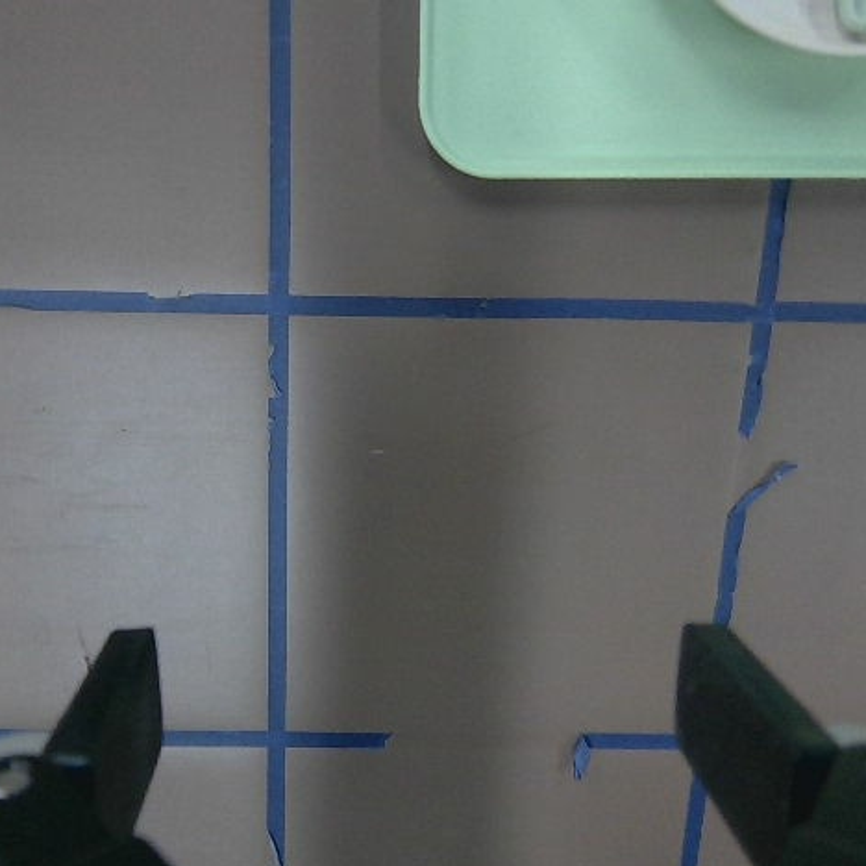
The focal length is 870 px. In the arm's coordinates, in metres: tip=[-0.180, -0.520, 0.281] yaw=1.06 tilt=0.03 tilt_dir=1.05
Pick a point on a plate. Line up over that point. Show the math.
Plate: pixel (809, 36)
Going straight down, the gripper lands at: (370, 403)
Gap right in the image ≈ 0.198 m
Gap up in the image ≈ 0.166 m
Image right, in the arm's axes = (cos(yaw), sin(yaw)) = (cos(1.06), sin(1.06)) = (0.489, 0.872)
Image up, in the arm's axes = (-sin(yaw), cos(yaw)) = (-0.872, 0.489)
Move = gap right × image right + gap up × image up = 0.198 × (0.489, 0.872) + 0.166 × (-0.872, 0.489) = (-0.048, 0.254) m
New position = tip + move = (-0.180, -0.520) + (-0.048, 0.254) = (-0.228, -0.266) m
Length of the move = √((-0.048)² + 0.254²) = 0.258 m
Lined up already (within 0.02 m)? 0.258 ≥ 0.02, so no
